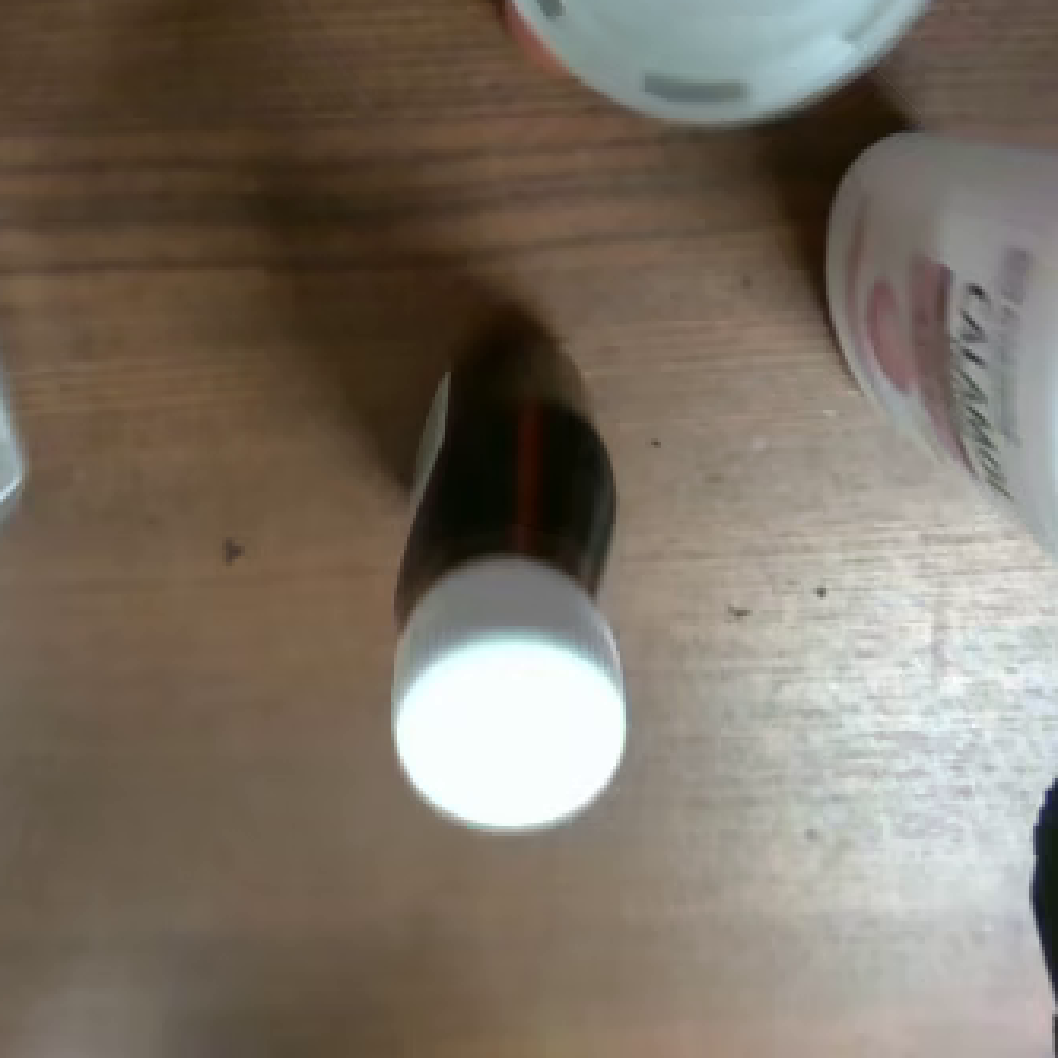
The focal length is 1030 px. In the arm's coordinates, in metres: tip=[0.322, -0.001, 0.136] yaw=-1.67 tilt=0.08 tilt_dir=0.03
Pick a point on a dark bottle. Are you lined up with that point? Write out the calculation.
Dark bottle: at (513, 725)
Where the gripper would land: (460, 683)
Offset right in the image ≈ 0.006 m
Offset up in the image ≈ -0.005 m
Image right, in the arm's axes = (cos(yaw), sin(yaw)) = (cos(-1.67), sin(-1.67)) = (-0.099, -0.995)
Image up, in the arm's axes = (-sin(yaw), cos(yaw)) = (0.995, -0.099)
Move = offset right * image right + offset up * image up = 0.006 * (-0.099, -0.995) + (-0.005) * (0.995, -0.099) = (-0.006, -0.005) m
Goal = tip + move = (0.322, -0.001) + (-0.006, -0.005) = (0.316, -0.006) m
Distance to move = sqrt((-0.006)^2 + (-0.005)^2) = 0.008 m
Lined up (within 0.02 m)? 0.008 < 0.02, so yes
